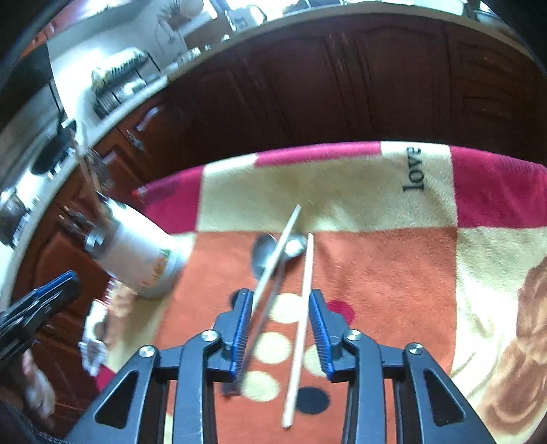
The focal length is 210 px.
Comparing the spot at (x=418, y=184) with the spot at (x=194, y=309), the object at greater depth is the spot at (x=194, y=309).
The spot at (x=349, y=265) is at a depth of 0.198 m.
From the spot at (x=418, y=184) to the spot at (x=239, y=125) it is 0.982 m.
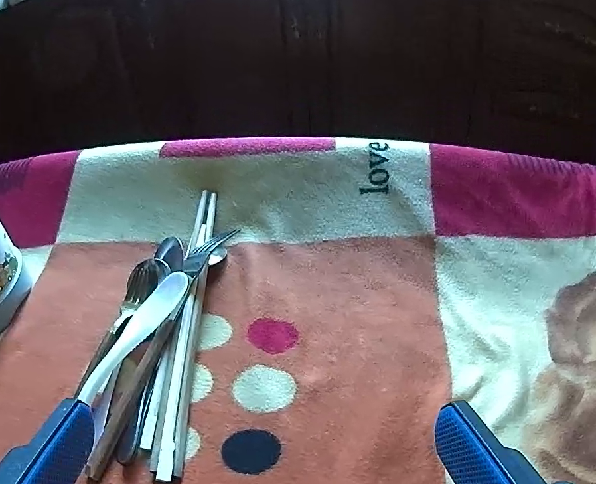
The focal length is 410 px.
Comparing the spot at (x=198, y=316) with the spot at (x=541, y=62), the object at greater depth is the spot at (x=541, y=62).
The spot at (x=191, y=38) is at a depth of 0.894 m.
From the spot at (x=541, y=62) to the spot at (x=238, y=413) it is 1.022 m.
